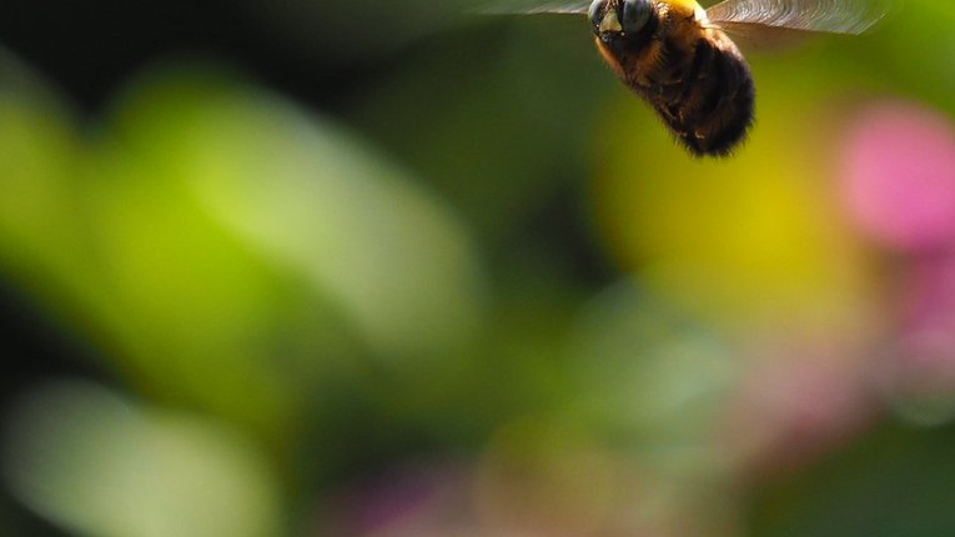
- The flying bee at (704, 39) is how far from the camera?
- It's 251 mm away.
